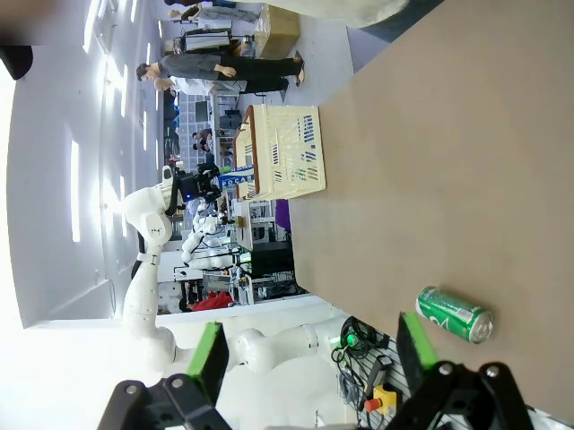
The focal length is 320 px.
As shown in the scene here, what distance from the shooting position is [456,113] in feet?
1.380

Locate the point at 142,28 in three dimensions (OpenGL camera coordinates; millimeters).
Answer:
(-2834, 3821, -5158)

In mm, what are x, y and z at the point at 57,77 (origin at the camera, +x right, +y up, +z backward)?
(-2151, 1357, -2299)

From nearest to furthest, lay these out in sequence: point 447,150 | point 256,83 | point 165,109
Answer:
1. point 447,150
2. point 256,83
3. point 165,109

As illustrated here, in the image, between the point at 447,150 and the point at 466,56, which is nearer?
the point at 466,56

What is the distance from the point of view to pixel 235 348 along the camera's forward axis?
3.282ft

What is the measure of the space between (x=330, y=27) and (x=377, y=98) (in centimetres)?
251.8

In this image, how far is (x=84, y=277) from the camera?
2.942 meters

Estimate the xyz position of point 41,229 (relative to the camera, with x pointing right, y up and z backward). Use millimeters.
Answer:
(-1982, -74, -2103)

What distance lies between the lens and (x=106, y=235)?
386.4 cm

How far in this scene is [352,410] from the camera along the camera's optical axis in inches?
44.78

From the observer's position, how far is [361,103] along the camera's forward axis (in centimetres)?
68.3

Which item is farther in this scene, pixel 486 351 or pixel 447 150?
pixel 447 150

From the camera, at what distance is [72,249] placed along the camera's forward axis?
2.698 metres

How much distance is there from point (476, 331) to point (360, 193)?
0.431 metres

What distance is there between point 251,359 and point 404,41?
37.68 inches

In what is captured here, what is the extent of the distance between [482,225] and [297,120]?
626mm

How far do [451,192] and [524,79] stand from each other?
0.696ft

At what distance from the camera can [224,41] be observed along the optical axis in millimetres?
3939

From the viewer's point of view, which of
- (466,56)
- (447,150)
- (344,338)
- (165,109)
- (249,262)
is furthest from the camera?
(165,109)

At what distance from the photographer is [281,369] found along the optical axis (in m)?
2.004

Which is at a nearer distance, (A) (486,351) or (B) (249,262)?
(A) (486,351)

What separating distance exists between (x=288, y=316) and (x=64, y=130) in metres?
2.712
